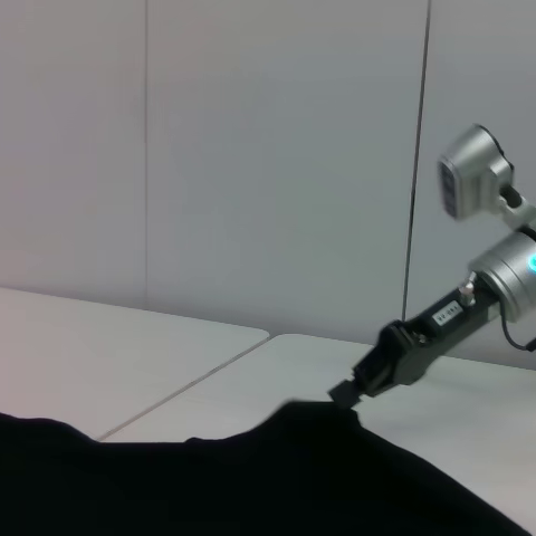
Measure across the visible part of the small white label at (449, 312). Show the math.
Physical size ≈ 2.3 cm
Edges: (436, 322), (459, 305)
Size in the image = √((459 - 436)² + (322 - 305)²) = 29 px
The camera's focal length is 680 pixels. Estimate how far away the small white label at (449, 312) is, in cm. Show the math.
Depth = focal length · physical size / size in the image = 680 · 2.3 / 29 = 53.9 cm
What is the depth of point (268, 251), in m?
0.896
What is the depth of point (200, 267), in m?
0.931
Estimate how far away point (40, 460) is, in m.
0.487
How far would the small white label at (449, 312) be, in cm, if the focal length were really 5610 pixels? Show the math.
Depth = focal length · physical size / size in the image = 5610 · 2.3 / 29 = 444.9 cm
